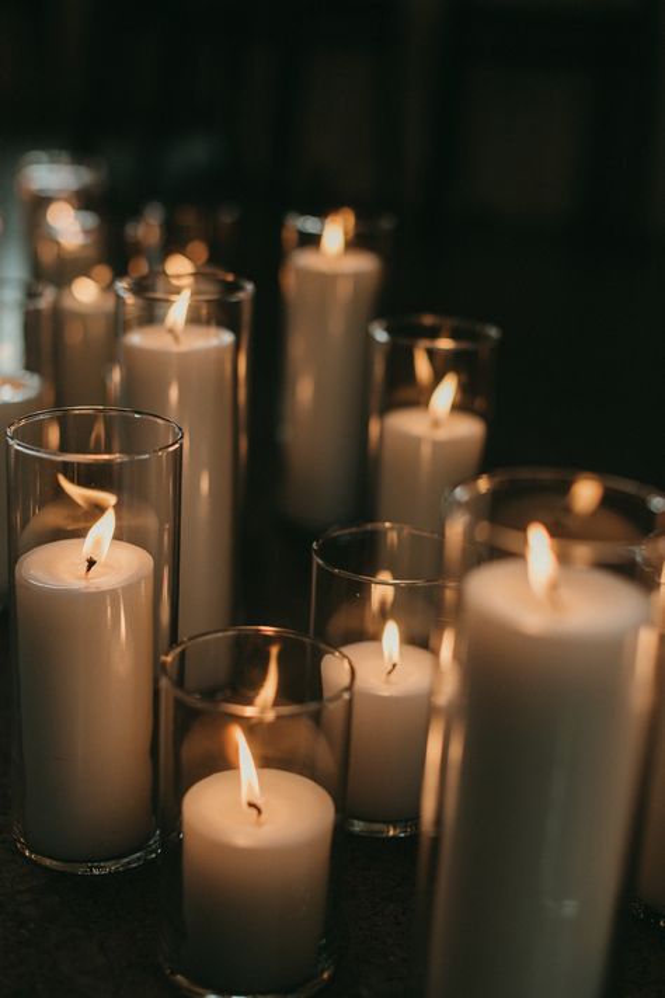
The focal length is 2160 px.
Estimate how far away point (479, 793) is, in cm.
105.4
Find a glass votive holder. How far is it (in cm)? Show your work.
Pixel: (91, 630)
Opposite edges: (83, 870), (100, 407)
Apparent span = sqrt((100 - 83)^2 + (870 - 407)^2) = 463 px
Actual span: about 26.5 cm
Depth = focal length * actual span / apparent span = 2160 * 26.5 / 463 = 123.6 cm
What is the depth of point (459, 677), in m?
1.043
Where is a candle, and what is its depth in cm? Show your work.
Pixel: (86, 696)
Opposite edges: (86, 859), (114, 497)
Apparent span = sqrt((114 - 86)^2 + (859 - 497)^2) = 363 px
Actual span: about 20.6 cm
Depth = focal length * actual span / apparent span = 2160 * 20.6 / 363 = 122.6 cm
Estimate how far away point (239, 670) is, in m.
1.198
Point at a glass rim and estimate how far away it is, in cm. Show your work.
Pixel: (250, 708)
Opposite edges: (160, 671), (354, 675)
Apparent span = sqrt((354 - 160)^2 + (675 - 671)^2) = 194 px
Actual span: about 10.0 cm
Depth = focal length * actual span / apparent span = 2160 * 10.0 / 194 = 111.3 cm
